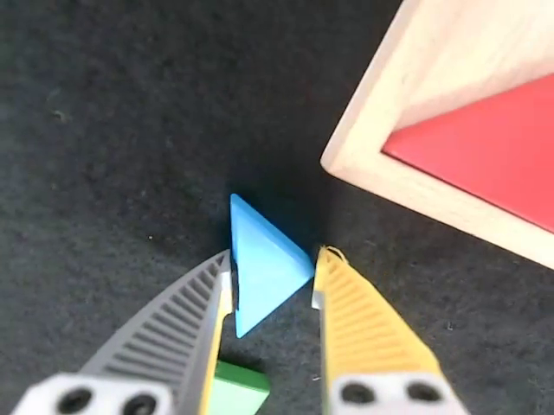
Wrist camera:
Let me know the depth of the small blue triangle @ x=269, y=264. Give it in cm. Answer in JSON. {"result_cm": 10.7}
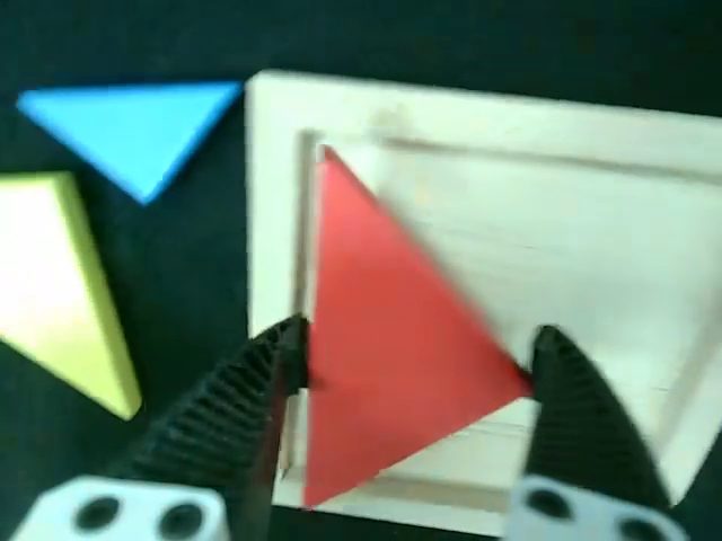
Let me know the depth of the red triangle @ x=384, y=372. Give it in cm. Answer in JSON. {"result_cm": 12.2}
